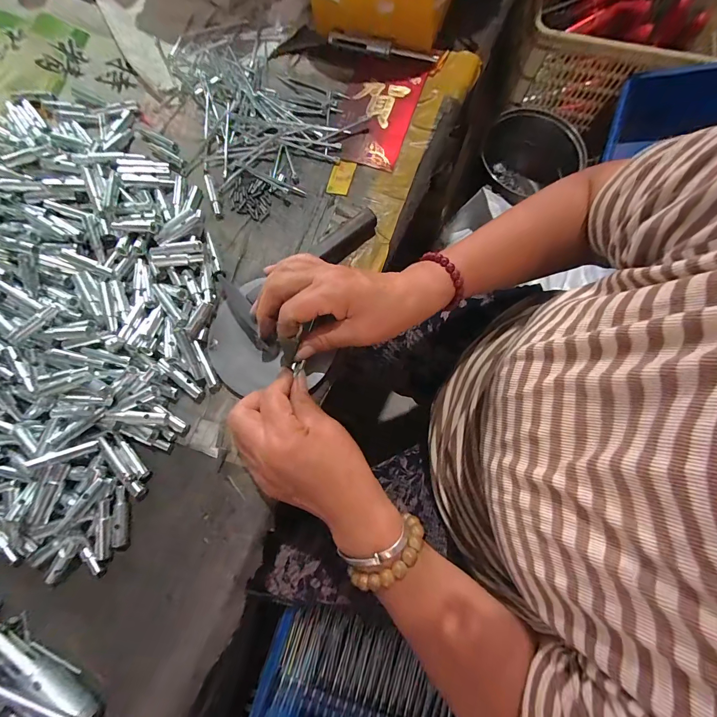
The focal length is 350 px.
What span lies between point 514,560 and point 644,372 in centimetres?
17.3

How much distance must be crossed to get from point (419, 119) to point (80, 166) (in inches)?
15.19

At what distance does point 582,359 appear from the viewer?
0.796ft

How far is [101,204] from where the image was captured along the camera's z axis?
0.368 m

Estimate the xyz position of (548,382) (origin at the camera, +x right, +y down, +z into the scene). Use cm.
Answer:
(14.4, 1.8, 26.4)

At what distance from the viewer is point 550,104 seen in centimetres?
109.4

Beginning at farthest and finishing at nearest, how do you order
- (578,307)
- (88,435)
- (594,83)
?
(594,83), (88,435), (578,307)

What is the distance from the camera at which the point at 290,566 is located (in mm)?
393

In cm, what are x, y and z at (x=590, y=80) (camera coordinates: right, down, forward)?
(67.4, -80.6, 100.7)

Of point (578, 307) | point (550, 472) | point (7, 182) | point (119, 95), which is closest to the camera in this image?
point (550, 472)

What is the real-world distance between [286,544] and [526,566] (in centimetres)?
25.5

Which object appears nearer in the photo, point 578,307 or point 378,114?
point 578,307

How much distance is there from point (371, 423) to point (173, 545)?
0.664 m

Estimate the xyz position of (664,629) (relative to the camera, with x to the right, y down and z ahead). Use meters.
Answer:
(0.158, 0.140, 0.179)

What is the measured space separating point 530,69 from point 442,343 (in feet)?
3.511

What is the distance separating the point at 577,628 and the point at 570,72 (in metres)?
1.354

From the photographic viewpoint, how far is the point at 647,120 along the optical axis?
107.7 cm

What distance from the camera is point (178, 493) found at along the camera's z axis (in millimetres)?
326

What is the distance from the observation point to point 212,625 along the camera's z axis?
29.6cm

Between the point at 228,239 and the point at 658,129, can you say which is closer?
the point at 228,239

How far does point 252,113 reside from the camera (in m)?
0.408

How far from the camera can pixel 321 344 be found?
0.304m

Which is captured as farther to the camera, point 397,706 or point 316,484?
point 397,706
